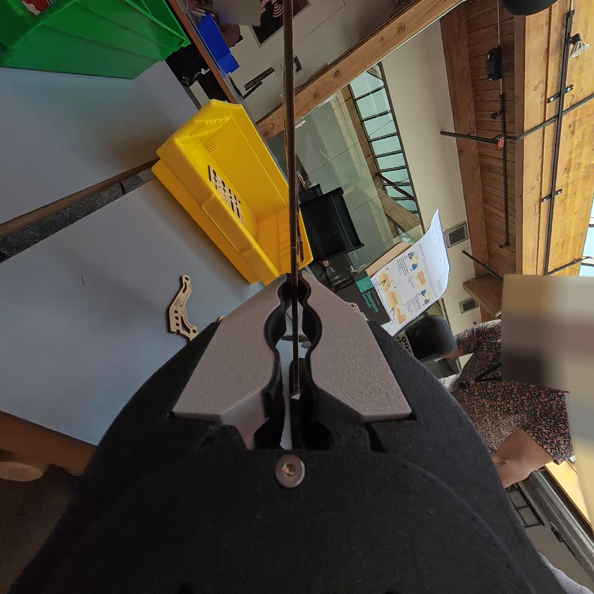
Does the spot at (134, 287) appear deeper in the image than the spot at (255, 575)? Yes.
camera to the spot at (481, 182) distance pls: 4.27 metres.
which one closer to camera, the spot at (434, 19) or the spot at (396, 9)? The spot at (434, 19).
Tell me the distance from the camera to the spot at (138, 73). 0.36 metres.
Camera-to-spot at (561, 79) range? 2.43 metres.
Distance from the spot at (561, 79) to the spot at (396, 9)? 2.27 metres.
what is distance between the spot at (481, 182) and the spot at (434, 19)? 2.94 metres.
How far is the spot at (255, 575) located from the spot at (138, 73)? 0.54 metres.
